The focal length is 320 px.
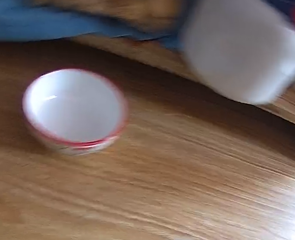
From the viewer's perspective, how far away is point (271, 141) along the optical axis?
15.47 inches

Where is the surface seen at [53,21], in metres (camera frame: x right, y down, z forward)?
(-0.085, -0.094, 0.283)

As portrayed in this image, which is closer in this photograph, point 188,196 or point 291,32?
point 291,32

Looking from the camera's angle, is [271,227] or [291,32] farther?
[271,227]

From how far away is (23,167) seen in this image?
9.91 inches

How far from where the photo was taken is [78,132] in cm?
26.8

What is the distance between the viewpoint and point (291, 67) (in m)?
0.258

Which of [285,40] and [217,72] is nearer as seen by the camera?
[285,40]

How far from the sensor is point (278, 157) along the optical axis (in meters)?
0.378

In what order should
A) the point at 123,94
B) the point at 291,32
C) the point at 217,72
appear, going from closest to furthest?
1. the point at 291,32
2. the point at 217,72
3. the point at 123,94

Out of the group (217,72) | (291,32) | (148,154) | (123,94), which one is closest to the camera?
(291,32)

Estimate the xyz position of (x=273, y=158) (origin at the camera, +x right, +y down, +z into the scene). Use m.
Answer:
(0.153, 0.042, 0.372)

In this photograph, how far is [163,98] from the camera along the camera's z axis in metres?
0.369

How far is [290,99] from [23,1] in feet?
0.974

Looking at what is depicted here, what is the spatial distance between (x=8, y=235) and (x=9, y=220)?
0.042 feet

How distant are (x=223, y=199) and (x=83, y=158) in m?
0.140

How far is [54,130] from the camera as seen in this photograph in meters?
0.260

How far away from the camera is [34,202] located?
0.771 ft

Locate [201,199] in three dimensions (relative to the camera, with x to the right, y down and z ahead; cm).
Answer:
(5.1, 7.4, 29.3)

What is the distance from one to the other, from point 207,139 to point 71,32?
0.181m

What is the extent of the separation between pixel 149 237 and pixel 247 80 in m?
0.156

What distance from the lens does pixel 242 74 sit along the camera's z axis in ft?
0.875

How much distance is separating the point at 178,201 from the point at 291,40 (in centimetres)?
17.0
